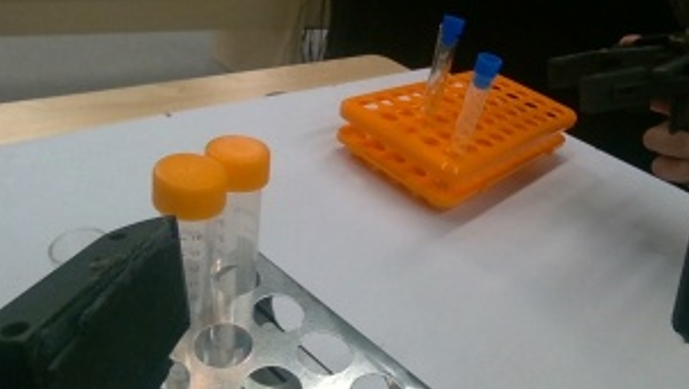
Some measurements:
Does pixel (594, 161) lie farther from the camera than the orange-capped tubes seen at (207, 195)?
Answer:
yes
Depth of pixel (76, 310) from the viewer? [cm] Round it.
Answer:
approx. 6 centimeters
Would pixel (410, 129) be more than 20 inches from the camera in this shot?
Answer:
no
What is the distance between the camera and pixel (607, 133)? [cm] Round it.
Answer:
approx. 109 centimeters
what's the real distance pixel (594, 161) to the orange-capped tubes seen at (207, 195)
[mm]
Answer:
approx. 501 millimeters
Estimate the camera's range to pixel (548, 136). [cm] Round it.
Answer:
approx. 47 centimeters
